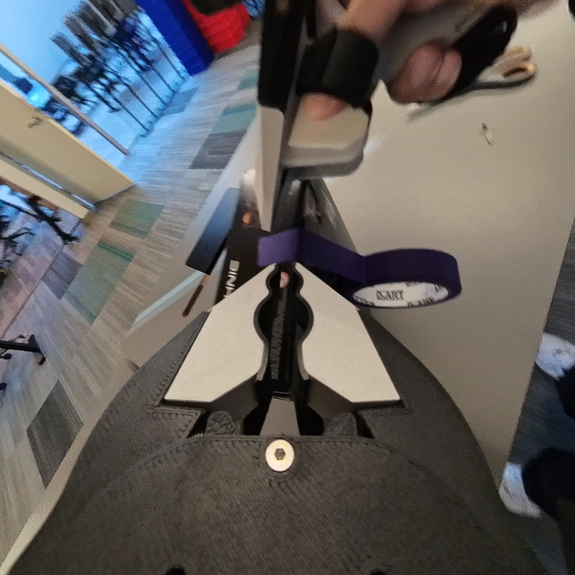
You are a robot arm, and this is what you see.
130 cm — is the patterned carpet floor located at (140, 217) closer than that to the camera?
No
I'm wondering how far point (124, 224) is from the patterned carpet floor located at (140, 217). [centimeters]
26.4 cm or so.
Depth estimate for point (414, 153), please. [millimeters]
Point (414, 153) sits about 463 mm away.
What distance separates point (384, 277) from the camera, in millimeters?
Around 187 mm.
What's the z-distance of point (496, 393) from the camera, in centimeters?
Its depth is about 28.7 cm.
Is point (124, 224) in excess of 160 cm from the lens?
Yes
